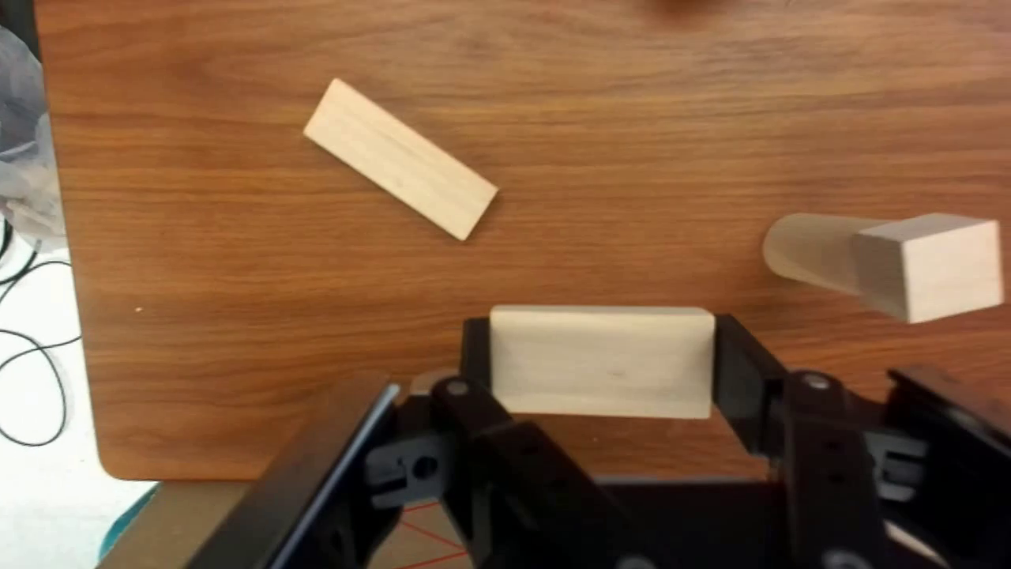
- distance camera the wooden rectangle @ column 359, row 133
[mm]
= 266
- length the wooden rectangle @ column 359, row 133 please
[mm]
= 89
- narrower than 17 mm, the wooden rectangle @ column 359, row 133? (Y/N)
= N
